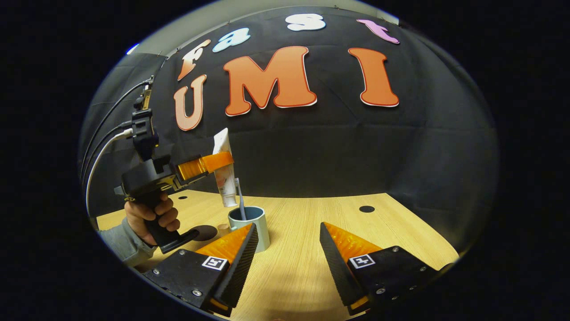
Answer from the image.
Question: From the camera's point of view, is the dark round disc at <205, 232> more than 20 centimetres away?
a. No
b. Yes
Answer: b. Yes

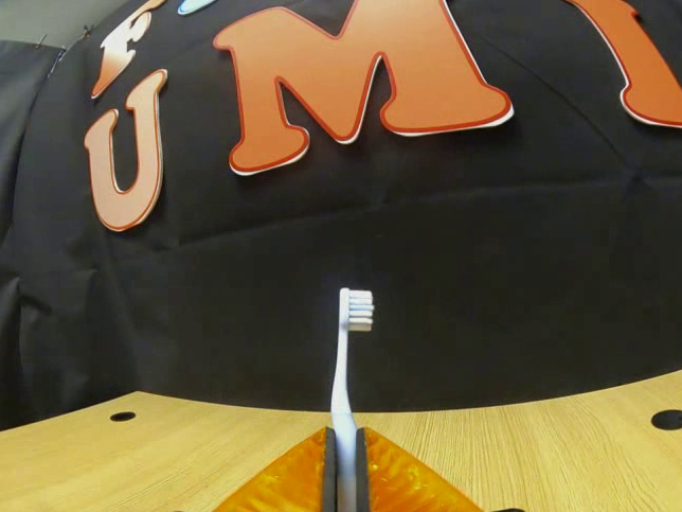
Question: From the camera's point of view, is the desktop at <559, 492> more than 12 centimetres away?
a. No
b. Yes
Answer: b. Yes

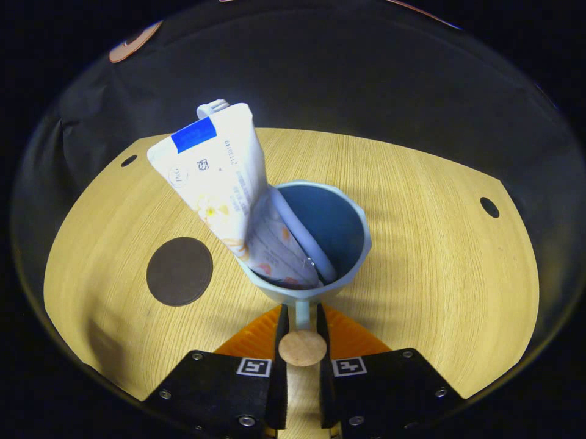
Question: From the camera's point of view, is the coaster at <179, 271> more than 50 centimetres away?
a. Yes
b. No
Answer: b. No

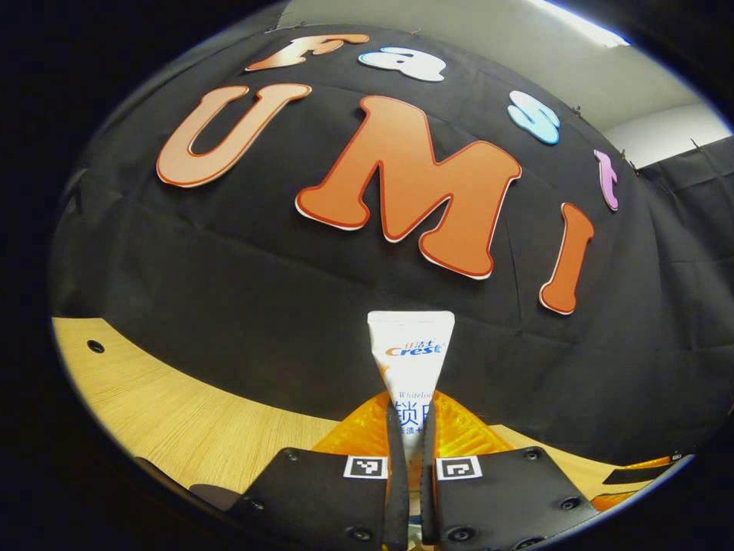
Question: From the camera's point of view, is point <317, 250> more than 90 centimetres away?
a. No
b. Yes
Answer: a. No

